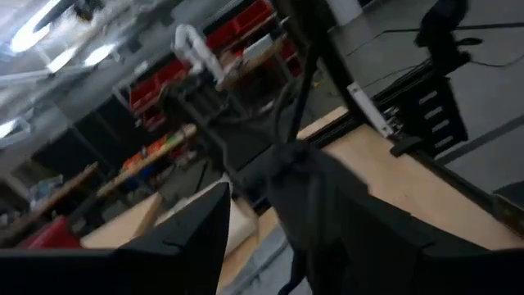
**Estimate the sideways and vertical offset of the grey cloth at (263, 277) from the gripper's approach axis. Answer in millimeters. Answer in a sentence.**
In the end effector's frame, pointing the fingers straight at the grey cloth at (263, 277) calls for a shift of 12 mm to the left and 300 mm down.

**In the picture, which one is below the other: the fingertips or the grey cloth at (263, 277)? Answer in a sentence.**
The grey cloth at (263, 277) appears below the fingertips in the picture.

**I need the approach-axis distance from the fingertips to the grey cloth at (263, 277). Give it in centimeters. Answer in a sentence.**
The approach-axis offset between the TCP and the grey cloth at (263, 277) is 25.0 cm.

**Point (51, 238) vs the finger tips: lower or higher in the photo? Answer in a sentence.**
In the photo, point (51, 238) appears lower than the finger tips.

